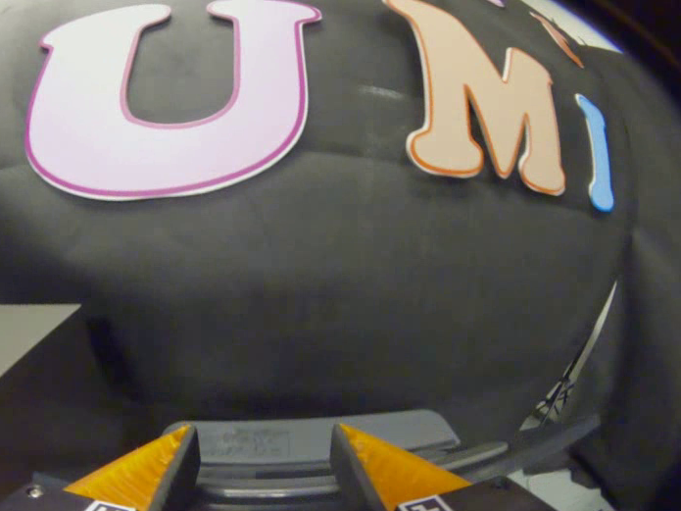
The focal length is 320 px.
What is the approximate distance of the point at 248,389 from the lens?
1.039ft

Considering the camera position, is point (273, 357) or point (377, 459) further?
point (273, 357)

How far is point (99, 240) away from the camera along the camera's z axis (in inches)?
8.50

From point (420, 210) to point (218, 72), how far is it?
0.816 ft

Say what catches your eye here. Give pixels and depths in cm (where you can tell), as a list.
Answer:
- washing machine (314, 442)
- black booth wall (264, 270): 28.0 cm

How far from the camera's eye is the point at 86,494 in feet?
0.145

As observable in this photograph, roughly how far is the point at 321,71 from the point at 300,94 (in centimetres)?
4.4

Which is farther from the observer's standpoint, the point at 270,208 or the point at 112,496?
the point at 270,208

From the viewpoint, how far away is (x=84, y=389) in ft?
0.593

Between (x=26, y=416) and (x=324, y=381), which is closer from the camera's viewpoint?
(x=26, y=416)

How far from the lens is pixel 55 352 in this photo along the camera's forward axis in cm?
15.0

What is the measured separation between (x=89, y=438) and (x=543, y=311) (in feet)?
2.078

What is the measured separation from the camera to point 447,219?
0.340 m

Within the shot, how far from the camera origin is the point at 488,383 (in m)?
0.458

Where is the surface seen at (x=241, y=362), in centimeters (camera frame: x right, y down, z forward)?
(-10.0, 12.6, 30.2)

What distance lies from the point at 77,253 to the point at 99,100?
6.42 inches

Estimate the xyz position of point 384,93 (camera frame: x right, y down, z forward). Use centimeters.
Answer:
(5.6, -19.5, 29.6)

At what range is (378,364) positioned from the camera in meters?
0.360
